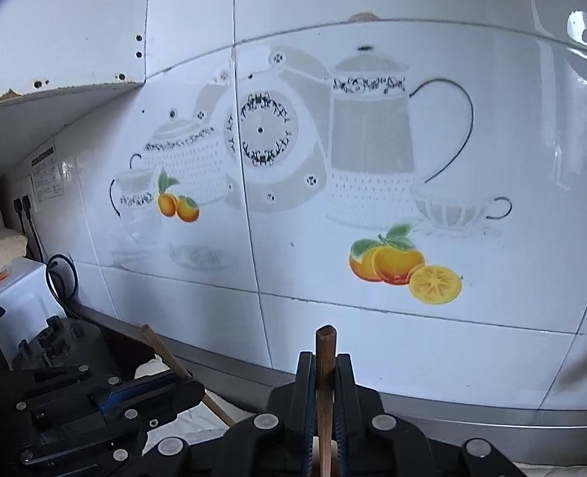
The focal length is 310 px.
Is pixel (436, 389) more distant from the camera than 19 inches? (yes/no)
no
What is the true 3D distance from pixel (444, 370) to pixel (287, 95)? Use inches.
11.7
closer one? pixel (343, 291) / pixel (375, 165)
pixel (375, 165)
Estimate the distance between the camera and pixel (287, 95). Use inches.
9.4
What distance is pixel (364, 166) from the camera at? Use inches.
9.2
